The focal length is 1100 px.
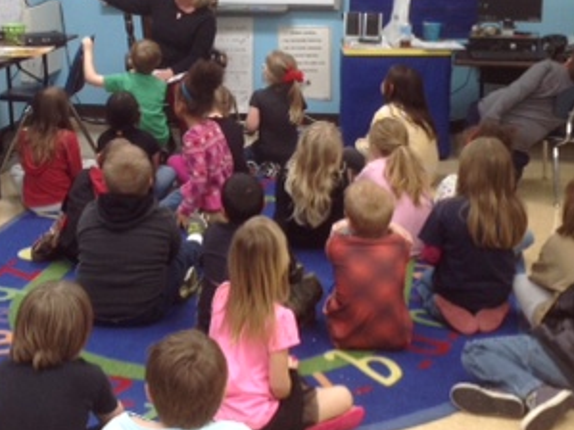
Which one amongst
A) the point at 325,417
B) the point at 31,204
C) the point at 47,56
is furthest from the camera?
the point at 47,56

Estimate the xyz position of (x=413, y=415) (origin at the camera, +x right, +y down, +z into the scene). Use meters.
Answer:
(0.39, 0.63, 3.59)

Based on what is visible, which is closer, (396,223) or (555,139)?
(396,223)

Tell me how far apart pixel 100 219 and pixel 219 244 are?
51cm

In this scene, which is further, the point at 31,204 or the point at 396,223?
the point at 31,204

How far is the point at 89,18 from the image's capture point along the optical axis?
25.7 feet

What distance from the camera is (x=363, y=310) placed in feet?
12.9

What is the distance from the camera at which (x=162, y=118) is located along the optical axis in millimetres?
5658

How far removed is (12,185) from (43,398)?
3590 mm

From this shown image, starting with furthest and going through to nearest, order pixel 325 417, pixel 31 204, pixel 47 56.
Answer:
1. pixel 47 56
2. pixel 31 204
3. pixel 325 417

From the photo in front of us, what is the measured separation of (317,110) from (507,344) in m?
4.37

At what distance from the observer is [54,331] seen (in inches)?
106

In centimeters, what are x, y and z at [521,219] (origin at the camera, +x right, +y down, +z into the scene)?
(83, 1, 405)

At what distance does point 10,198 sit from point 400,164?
7.89ft

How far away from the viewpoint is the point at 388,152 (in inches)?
184

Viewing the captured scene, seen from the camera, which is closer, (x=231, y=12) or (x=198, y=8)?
(x=198, y=8)

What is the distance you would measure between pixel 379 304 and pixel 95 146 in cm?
302

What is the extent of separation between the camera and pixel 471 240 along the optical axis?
4.04 meters

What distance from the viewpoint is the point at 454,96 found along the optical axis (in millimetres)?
7616

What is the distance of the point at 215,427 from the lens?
2.34 meters

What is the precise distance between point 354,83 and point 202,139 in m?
2.15

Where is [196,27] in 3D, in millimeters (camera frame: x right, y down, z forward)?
(-522, -1086, 6331)

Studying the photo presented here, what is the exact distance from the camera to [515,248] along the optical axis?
167 inches
